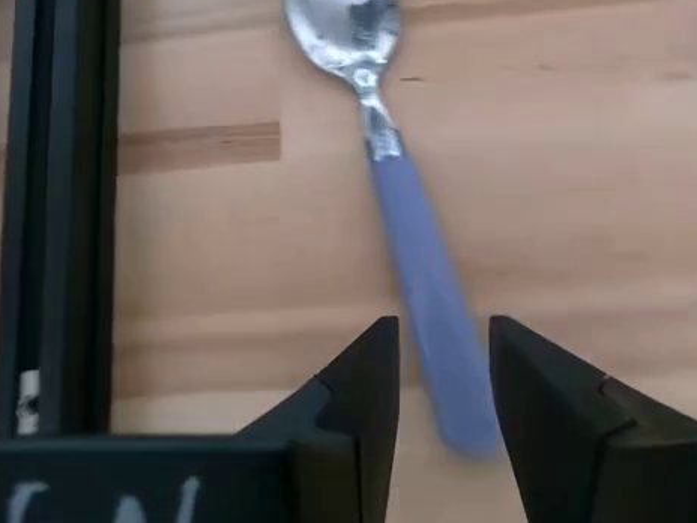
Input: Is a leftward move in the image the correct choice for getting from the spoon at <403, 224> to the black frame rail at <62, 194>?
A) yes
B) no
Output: A
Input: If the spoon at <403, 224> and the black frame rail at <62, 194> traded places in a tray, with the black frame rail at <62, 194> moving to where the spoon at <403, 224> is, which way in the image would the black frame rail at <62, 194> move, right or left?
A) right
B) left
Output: A
